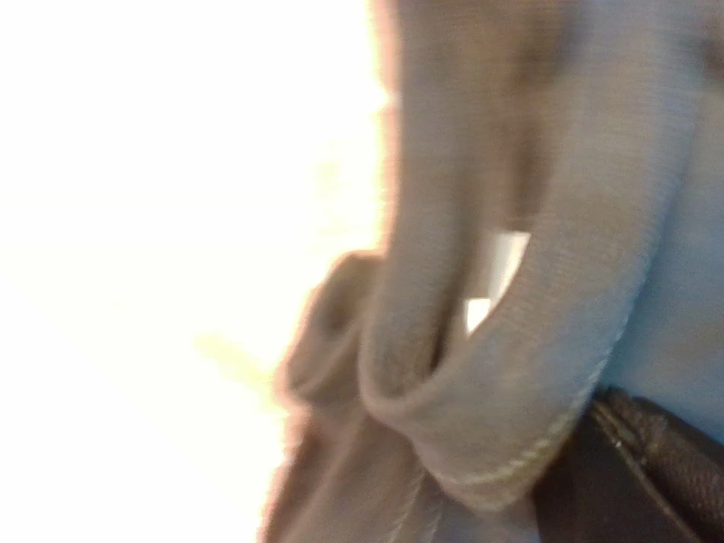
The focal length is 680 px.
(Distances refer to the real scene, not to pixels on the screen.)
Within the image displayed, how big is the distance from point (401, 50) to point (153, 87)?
0.155 feet

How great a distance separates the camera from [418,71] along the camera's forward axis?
11.9cm

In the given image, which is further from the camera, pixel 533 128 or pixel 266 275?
pixel 266 275

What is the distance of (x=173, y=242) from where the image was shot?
136 mm

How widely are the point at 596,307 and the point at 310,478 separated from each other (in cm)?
5.6

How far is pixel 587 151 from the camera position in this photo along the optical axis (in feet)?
0.372

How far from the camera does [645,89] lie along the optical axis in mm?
118

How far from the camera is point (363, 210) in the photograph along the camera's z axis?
14.2 centimetres

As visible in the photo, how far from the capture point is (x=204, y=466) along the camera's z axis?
145mm

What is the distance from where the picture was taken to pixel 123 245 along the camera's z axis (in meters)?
0.134

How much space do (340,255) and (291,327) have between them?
0.73 inches

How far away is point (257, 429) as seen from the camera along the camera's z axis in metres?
0.146

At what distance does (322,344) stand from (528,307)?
0.037m

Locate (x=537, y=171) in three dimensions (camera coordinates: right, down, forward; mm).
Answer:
(29, -17, 116)

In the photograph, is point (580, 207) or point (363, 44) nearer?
point (580, 207)

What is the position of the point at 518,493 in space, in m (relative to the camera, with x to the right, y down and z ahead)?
(0.022, 0.032, 0.099)

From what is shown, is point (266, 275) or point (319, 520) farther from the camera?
point (266, 275)

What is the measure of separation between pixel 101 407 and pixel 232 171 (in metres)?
0.055

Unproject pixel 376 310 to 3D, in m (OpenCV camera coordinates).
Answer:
(0.002, 0.006, 0.110)

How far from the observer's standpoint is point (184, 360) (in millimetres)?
140
